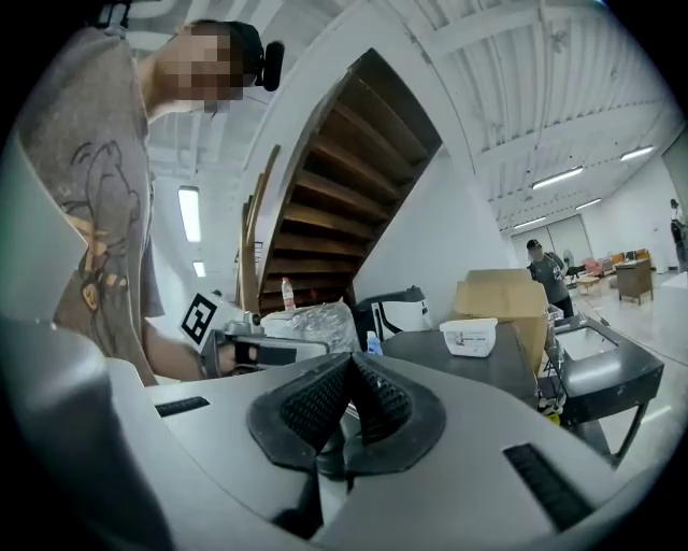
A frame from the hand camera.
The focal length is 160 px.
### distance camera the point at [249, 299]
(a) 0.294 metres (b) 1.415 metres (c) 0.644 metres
b

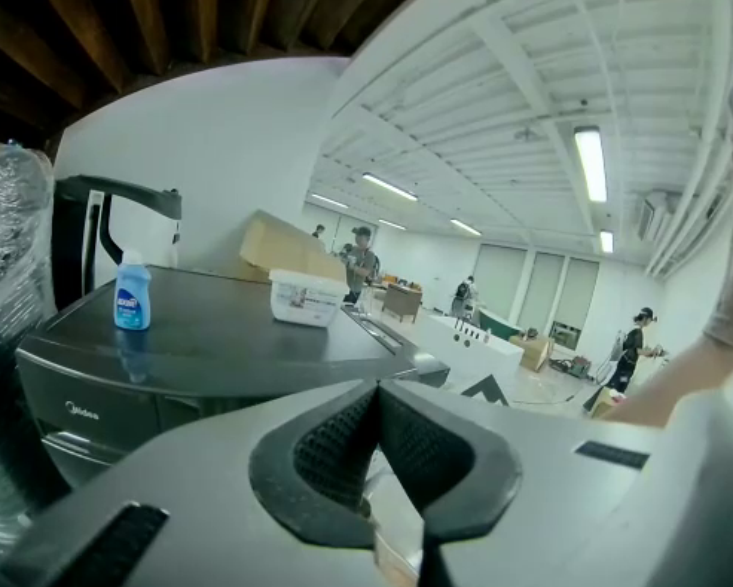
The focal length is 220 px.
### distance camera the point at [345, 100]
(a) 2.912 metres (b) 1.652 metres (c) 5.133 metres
b

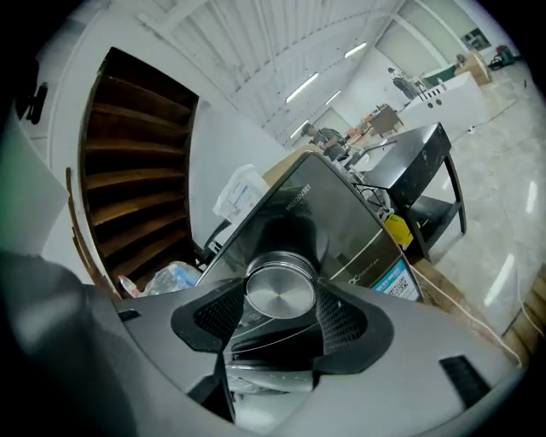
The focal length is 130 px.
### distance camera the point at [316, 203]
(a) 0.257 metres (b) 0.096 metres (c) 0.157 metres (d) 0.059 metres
b

